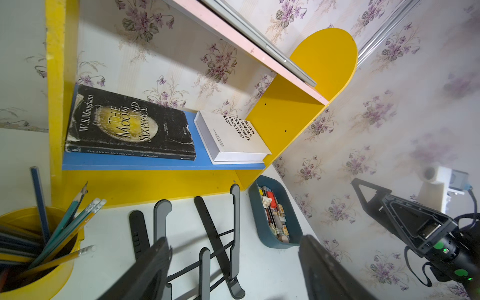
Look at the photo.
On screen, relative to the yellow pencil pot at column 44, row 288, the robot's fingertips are higher.
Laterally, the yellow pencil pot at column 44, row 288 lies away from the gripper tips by 9.7 in left.
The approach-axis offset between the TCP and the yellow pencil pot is 2.1 in.
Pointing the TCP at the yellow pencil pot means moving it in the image down.
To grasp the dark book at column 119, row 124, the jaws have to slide left.
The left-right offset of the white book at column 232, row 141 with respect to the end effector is 0.5 in left.
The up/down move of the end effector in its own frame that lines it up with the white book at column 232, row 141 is 4.3 in down.
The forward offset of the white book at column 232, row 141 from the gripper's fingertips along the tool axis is 14.5 in.
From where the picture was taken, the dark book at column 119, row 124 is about 12.9 in away.
